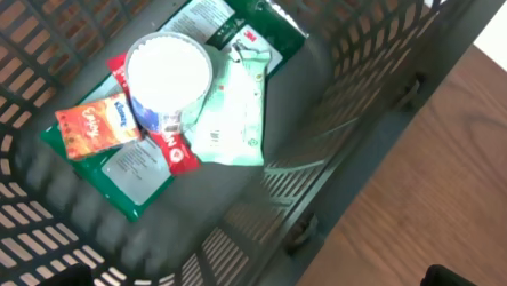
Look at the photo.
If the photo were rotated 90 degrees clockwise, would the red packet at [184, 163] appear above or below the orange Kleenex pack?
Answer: Below.
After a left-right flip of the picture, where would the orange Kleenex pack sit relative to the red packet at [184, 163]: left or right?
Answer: Right.
